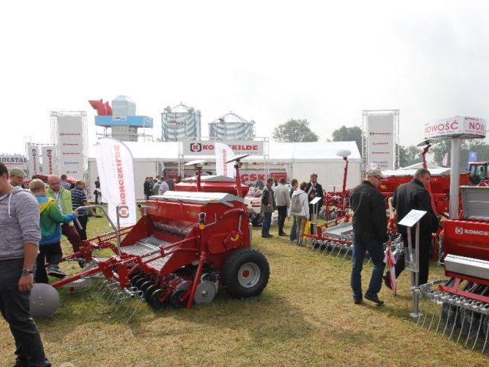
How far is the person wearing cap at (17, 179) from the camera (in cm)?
572.1
